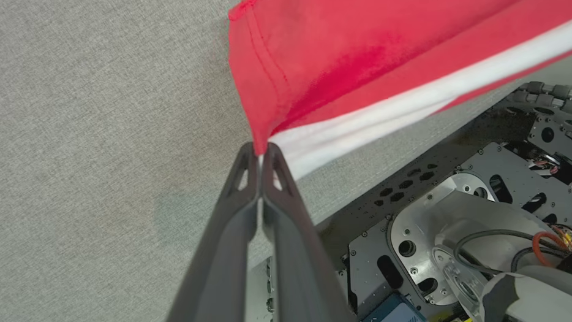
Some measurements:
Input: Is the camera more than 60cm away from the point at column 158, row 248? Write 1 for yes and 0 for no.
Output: 0
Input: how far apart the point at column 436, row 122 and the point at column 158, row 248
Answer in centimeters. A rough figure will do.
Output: about 24cm
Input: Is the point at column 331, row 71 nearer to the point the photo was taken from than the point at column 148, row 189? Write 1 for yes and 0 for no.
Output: 1
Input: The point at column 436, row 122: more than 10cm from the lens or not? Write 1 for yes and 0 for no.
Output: 1
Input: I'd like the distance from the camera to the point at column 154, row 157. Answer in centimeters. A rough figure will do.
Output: about 21cm
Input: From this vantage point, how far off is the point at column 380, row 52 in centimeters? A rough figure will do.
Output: about 19cm
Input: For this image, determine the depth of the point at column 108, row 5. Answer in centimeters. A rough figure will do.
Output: about 18cm
